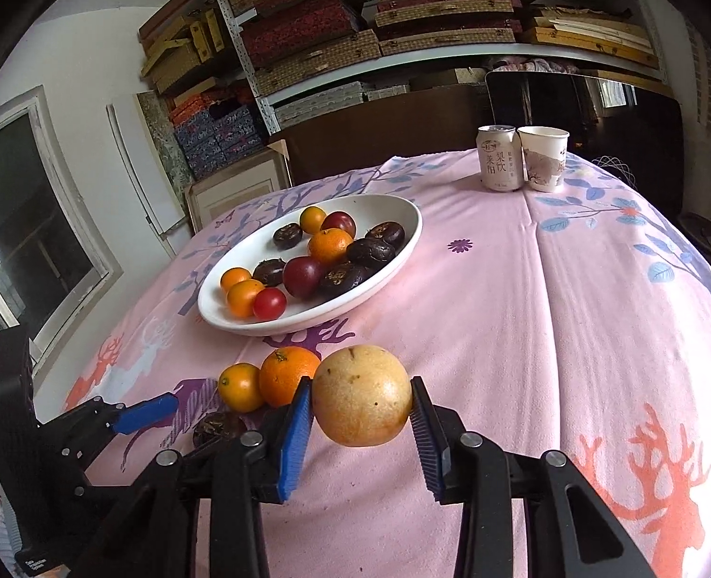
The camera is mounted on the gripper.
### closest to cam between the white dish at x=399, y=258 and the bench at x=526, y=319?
the bench

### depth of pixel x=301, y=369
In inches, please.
6.8 in

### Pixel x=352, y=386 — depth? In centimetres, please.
9.9 cm

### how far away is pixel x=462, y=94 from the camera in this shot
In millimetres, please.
866 mm

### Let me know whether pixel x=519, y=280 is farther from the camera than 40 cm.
no

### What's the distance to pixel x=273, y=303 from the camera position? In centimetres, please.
24.5 cm

